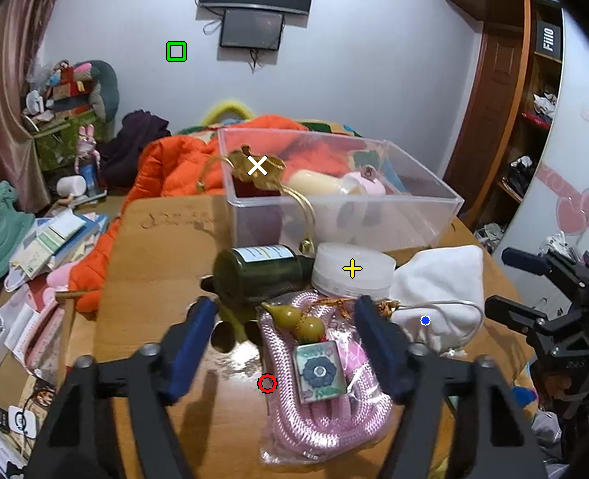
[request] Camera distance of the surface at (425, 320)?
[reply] 141 mm
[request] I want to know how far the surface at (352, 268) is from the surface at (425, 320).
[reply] 64 mm
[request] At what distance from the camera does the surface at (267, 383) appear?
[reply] 142 mm
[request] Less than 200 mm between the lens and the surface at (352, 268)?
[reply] yes
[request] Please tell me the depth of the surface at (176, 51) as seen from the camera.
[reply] 1168 mm
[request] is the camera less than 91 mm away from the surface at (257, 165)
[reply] no
